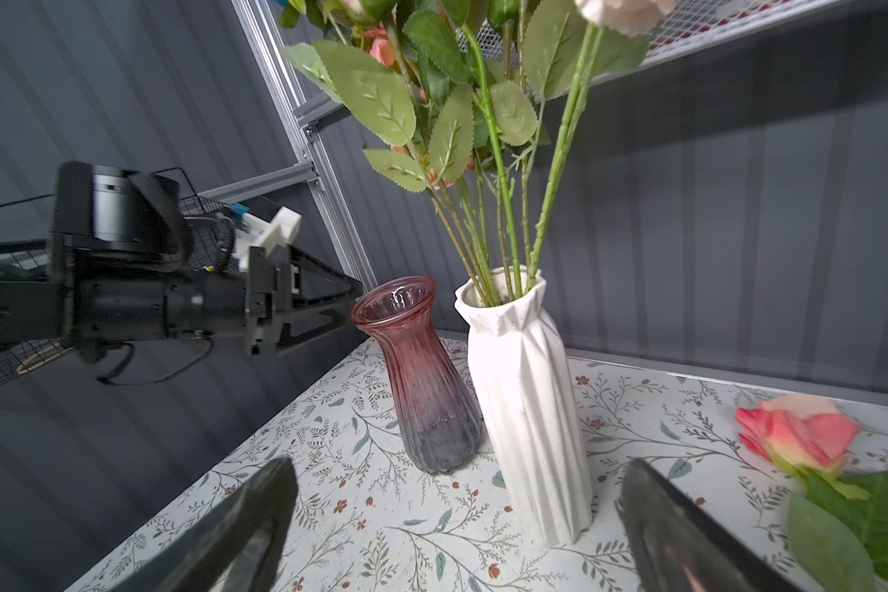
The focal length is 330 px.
If the white vase were moved farther out on its current side of the gripper, which way would it go in the image, left or right?
Answer: right
From the camera's point of view, which way should the gripper move to reach the white vase, left or right?
Answer: right
